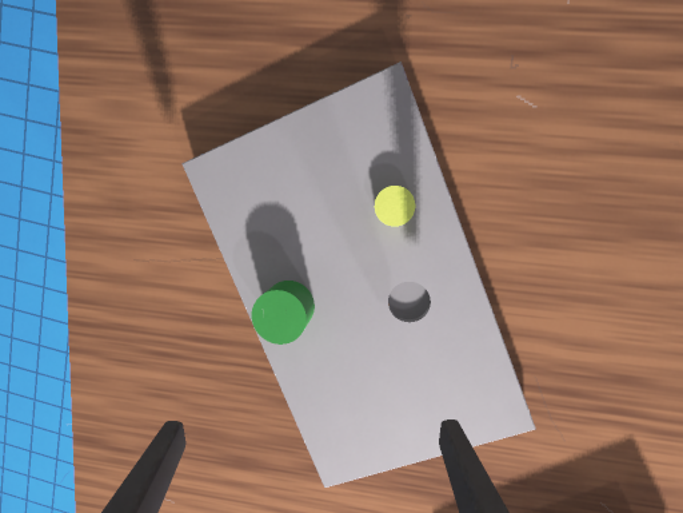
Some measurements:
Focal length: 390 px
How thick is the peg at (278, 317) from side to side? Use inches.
0.8 inches
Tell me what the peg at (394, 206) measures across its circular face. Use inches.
0.6 inches
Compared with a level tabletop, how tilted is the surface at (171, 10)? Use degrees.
0°
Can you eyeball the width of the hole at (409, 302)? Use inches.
0.6 inches
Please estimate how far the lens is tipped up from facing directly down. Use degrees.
12°
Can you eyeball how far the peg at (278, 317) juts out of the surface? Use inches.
0.6 inches
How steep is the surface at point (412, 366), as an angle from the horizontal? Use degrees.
0°
